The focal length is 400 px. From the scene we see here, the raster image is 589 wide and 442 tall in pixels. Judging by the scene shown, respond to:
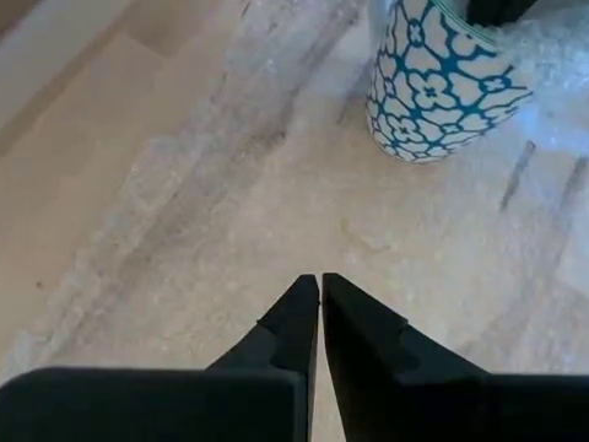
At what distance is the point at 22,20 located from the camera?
23.4cm

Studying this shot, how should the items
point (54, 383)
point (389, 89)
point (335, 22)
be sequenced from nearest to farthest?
point (54, 383) < point (389, 89) < point (335, 22)

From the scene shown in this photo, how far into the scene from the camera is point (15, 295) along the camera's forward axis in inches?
7.60

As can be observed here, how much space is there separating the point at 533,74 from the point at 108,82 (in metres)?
0.218

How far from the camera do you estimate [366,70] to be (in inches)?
10.55

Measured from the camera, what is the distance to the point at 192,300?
211mm

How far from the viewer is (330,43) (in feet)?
0.880

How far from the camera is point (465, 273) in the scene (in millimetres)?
236

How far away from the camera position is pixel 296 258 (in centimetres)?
22.7

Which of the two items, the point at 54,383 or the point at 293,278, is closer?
the point at 54,383

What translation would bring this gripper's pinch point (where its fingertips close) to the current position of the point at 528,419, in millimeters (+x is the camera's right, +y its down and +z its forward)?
(18, -2, -73)

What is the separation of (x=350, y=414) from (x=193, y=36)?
0.247 m

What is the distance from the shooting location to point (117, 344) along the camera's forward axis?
0.197m

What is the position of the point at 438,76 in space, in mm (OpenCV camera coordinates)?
(58, -59, 165)

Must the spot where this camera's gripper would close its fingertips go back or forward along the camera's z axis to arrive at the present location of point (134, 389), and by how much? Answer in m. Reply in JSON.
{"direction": "back", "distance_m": 0.076}

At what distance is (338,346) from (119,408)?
5.2 centimetres

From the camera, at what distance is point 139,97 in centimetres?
23.4

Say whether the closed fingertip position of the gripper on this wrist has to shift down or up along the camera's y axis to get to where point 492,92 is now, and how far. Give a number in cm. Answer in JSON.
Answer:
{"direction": "up", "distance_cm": 7.1}

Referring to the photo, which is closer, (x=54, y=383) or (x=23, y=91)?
(x=54, y=383)

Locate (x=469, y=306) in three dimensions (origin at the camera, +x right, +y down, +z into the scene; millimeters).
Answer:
(99, 48, 230)

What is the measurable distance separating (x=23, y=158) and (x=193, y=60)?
0.115 meters

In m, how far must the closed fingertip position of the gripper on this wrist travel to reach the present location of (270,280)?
0.114

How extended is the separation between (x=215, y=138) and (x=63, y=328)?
133 mm

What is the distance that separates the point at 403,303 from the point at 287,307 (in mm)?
159

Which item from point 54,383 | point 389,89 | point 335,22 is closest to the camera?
point 54,383

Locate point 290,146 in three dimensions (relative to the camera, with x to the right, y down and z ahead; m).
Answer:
(-0.003, -0.045, 0.244)

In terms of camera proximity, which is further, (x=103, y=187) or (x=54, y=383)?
(x=103, y=187)
